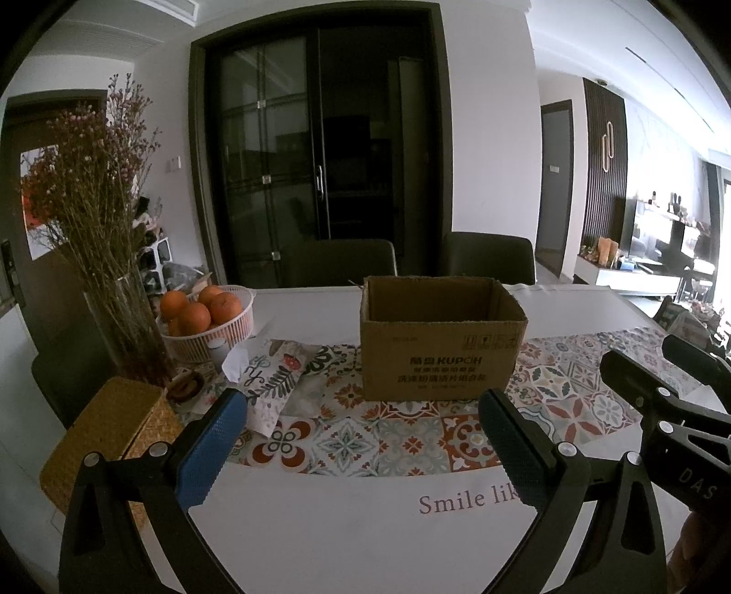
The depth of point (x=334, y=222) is 1.680 metres.
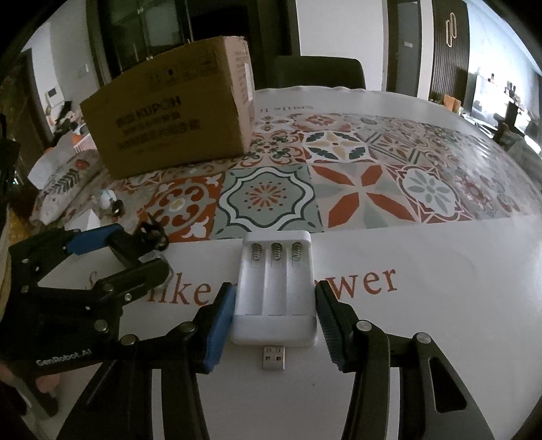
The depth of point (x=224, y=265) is 0.147 metres.
